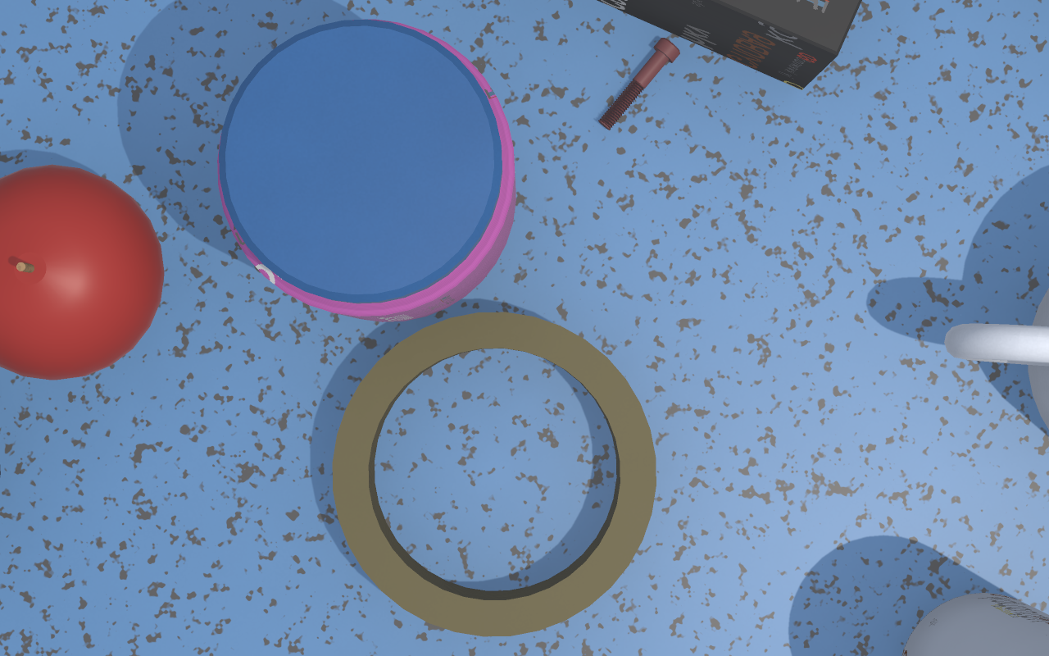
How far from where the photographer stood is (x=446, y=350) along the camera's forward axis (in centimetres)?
59.2

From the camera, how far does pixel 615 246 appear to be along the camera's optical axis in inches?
24.28

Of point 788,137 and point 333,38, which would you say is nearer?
point 333,38

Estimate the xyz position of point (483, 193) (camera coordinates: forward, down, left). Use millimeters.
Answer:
(504, -34, 10)

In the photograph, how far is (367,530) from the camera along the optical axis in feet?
1.941

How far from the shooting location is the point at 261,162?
0.504 meters

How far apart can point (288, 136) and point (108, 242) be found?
0.088m

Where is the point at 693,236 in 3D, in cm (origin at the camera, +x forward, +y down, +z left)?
(61.7, -2.9, -5.3)

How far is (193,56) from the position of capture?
0.618 m

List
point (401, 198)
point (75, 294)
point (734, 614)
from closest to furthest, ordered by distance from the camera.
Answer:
point (401, 198)
point (75, 294)
point (734, 614)

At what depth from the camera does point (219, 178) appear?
1.718 feet

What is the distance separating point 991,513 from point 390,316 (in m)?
0.208

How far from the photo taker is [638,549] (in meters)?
0.615

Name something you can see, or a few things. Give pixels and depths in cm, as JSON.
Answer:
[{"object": "jar", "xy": [368, 170], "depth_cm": 50.4}]

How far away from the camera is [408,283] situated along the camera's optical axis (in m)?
0.504

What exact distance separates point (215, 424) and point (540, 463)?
0.336 ft

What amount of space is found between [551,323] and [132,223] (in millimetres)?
127

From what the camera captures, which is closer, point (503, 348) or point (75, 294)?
point (75, 294)
